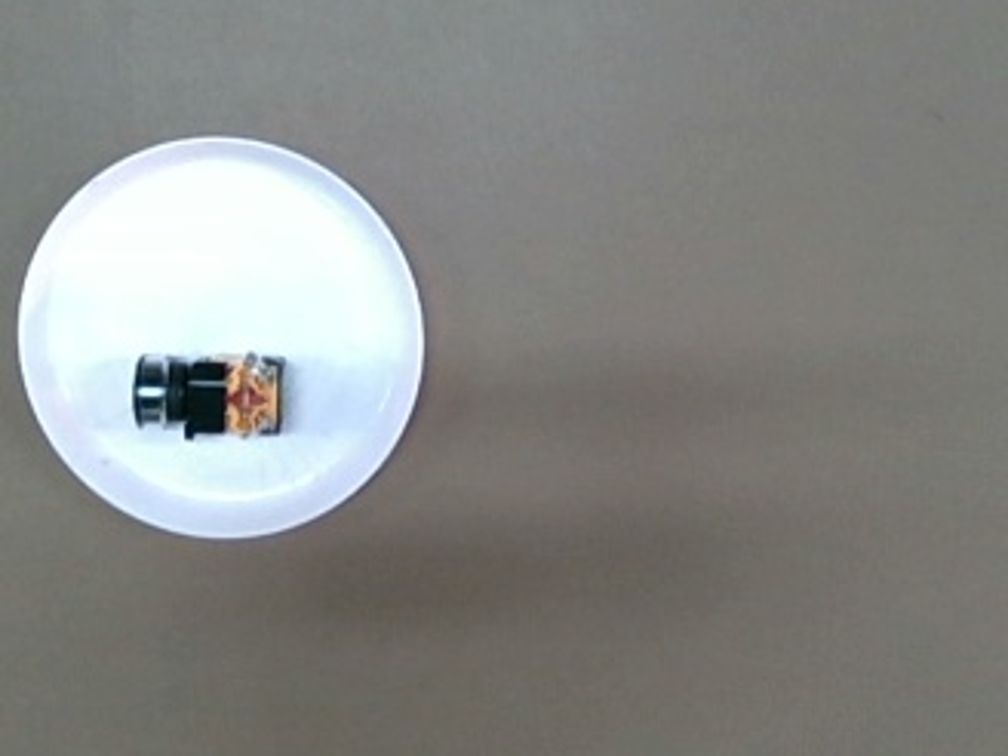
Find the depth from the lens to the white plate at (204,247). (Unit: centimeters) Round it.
about 54 cm
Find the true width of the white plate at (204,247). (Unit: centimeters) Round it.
about 18 cm
